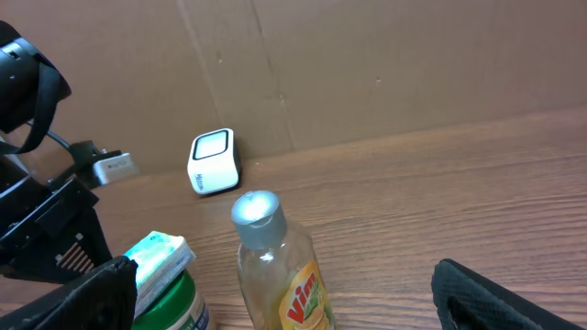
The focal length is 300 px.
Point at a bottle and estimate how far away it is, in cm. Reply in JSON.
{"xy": [280, 279], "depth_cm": 18.6}
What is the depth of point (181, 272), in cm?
24.5
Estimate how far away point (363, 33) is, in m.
0.518
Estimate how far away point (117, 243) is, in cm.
50.1
